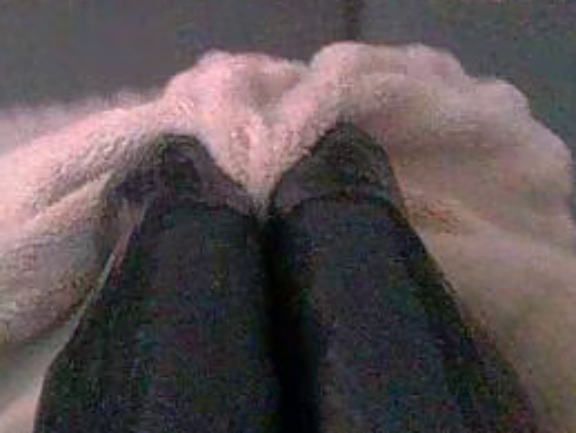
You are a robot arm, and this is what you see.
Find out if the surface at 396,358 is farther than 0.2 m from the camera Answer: no
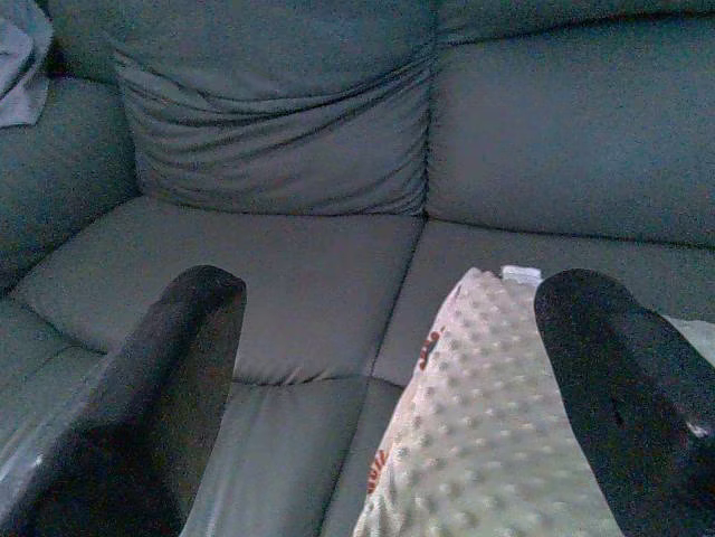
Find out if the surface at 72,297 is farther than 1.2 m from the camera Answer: no
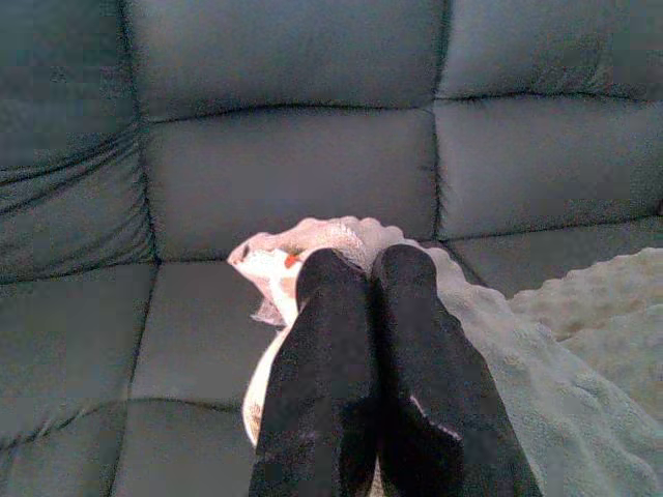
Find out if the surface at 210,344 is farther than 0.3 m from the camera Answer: yes
